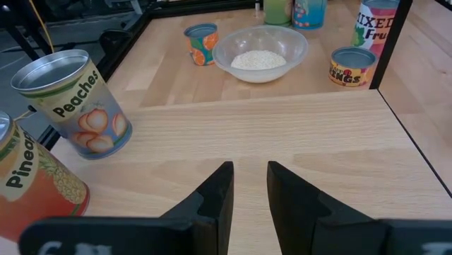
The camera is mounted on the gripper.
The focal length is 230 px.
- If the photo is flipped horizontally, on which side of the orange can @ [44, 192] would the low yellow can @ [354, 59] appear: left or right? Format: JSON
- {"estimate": "left"}
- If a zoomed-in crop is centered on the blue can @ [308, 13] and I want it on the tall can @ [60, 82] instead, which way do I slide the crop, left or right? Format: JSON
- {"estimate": "left"}
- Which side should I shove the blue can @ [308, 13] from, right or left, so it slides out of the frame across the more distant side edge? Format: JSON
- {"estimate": "right"}
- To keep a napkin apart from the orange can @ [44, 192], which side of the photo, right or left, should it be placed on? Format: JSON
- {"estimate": "right"}
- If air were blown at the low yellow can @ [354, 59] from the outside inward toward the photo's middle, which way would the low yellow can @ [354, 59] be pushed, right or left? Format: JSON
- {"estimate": "left"}
